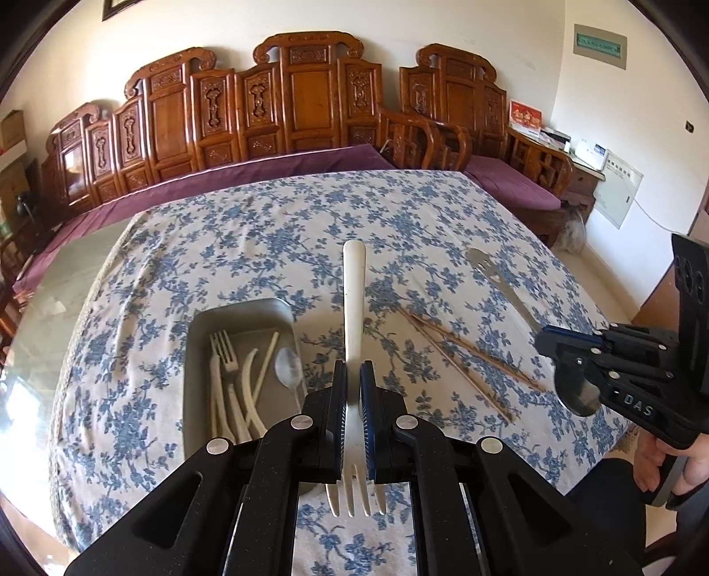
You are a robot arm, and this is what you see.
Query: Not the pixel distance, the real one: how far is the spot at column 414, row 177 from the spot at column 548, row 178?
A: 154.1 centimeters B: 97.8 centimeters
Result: B
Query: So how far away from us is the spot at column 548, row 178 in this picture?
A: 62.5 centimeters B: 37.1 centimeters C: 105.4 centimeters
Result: C
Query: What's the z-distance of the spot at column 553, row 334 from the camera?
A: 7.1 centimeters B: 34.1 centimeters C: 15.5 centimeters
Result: C
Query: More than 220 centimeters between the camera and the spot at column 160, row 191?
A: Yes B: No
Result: B
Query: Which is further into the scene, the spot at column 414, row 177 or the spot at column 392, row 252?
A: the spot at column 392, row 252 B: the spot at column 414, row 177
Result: B
